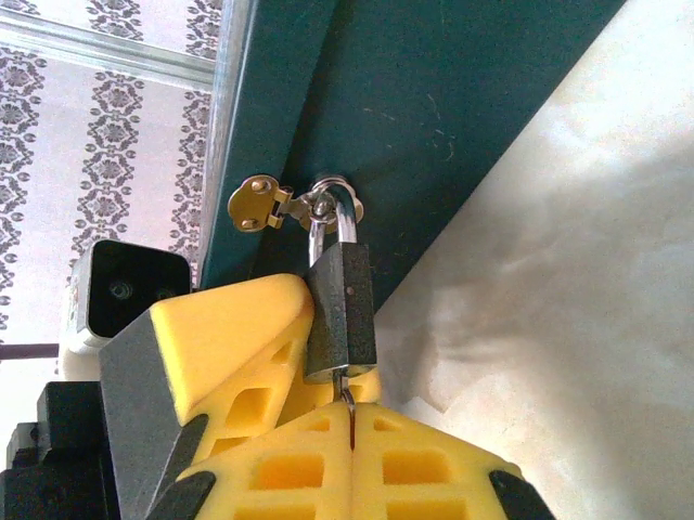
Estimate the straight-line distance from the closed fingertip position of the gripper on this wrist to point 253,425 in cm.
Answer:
2.4

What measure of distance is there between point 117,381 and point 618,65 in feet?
0.46

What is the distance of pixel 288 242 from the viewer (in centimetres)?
13.7

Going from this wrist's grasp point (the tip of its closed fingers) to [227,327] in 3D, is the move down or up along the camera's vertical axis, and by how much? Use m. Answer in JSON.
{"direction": "up", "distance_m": 0.021}

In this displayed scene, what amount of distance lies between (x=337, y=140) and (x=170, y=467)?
83 mm

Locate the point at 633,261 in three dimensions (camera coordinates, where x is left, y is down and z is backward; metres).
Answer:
(-0.056, -0.001, -0.083)

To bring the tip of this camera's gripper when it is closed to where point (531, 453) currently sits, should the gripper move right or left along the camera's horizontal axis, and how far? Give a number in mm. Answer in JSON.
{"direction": "right", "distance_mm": 44}

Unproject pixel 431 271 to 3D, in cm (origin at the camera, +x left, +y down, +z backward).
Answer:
(-3.0, 0.2, -15.1)

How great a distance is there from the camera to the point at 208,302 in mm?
103

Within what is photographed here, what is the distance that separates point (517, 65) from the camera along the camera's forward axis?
0.10m

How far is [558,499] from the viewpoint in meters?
0.09

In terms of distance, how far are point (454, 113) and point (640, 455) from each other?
3.27 inches

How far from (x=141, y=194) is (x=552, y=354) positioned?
0.70 meters

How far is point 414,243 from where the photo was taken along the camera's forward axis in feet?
0.49

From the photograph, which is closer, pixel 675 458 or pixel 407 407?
pixel 675 458

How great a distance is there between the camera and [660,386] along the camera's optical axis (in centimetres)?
7.6

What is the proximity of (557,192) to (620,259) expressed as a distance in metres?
0.02

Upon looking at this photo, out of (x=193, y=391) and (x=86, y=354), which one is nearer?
(x=193, y=391)

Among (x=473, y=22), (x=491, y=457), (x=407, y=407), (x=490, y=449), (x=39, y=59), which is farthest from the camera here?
(x=39, y=59)

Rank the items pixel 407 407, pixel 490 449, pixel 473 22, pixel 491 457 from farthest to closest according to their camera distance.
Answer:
pixel 407 407
pixel 490 449
pixel 473 22
pixel 491 457

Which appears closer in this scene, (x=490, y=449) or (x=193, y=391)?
(x=193, y=391)

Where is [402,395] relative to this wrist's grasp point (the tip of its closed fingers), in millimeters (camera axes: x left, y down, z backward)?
(-20, 14, -67)

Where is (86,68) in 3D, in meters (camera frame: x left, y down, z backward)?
(0.407, -0.306, -0.658)

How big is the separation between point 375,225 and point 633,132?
0.07 meters

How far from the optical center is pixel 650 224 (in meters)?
0.08

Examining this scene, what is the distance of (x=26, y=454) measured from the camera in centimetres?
12.3

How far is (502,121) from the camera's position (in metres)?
0.11
